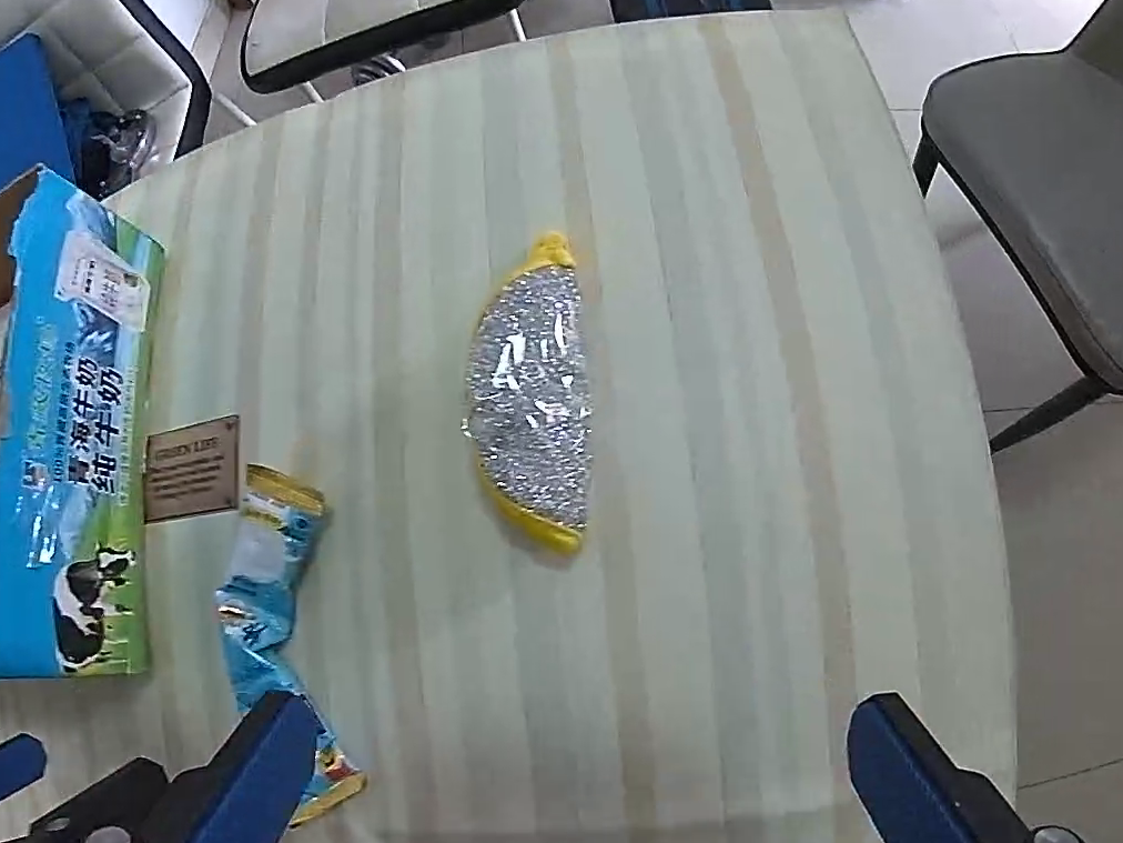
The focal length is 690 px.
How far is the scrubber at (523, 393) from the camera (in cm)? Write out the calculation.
True size: about 4.7 cm
Edges: (466, 392), (589, 395)
Apparent size = sqrt((589 - 466)^2 + (395 - 392)^2) = 123 px
Depth = focal length * true size / apparent size = 690 * 4.7 / 123 = 26.4 cm
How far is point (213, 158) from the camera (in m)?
0.344
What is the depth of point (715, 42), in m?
0.295
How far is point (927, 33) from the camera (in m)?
1.008
